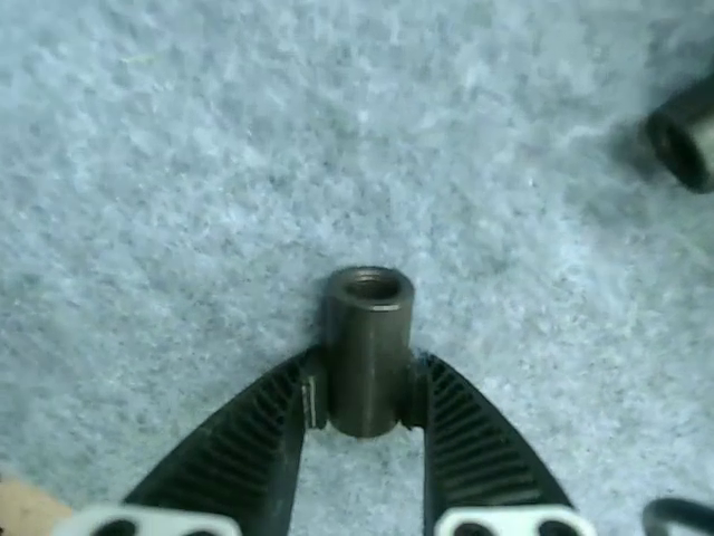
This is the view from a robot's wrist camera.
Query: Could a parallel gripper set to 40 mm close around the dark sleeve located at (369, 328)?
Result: yes
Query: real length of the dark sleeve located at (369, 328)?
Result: around 38 mm
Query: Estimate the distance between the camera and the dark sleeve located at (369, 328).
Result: The camera is 98 mm from the dark sleeve located at (369, 328).
